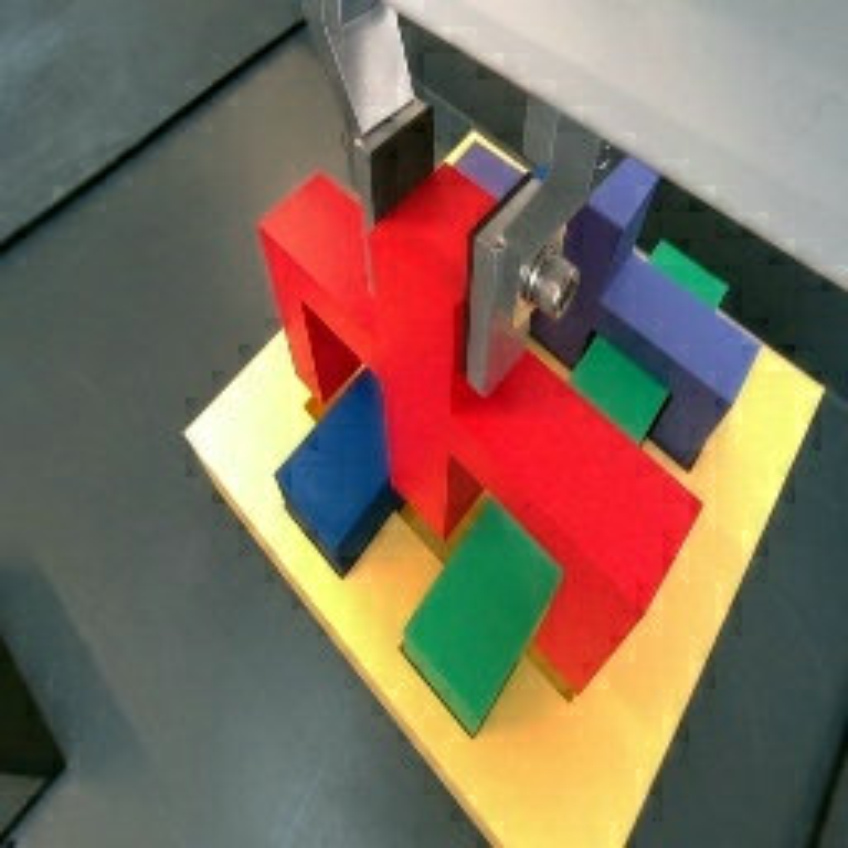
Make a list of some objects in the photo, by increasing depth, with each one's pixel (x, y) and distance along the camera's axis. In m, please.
1. green block: [478, 617], 0.193 m
2. yellow board: [548, 766], 0.197 m
3. blue block: [601, 236], 0.212 m
4. blue block: [336, 481], 0.213 m
5. purple block: [680, 339], 0.221 m
6. green block: [614, 382], 0.231 m
7. green block: [700, 283], 0.253 m
8. purple block: [481, 167], 0.264 m

